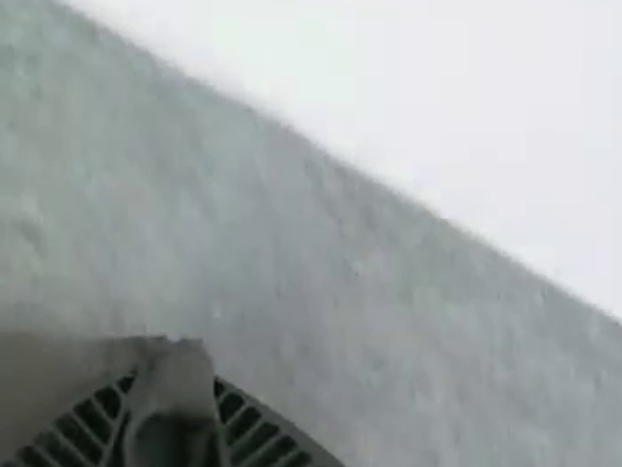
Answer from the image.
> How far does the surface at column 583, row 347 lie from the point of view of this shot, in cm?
39.4 cm
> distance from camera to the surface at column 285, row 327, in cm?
30.4 cm
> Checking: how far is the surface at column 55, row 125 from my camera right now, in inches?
11.1 in
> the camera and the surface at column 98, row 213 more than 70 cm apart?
Nope
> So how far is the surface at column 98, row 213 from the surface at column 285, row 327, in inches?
3.2 in
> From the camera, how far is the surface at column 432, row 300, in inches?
13.9 in
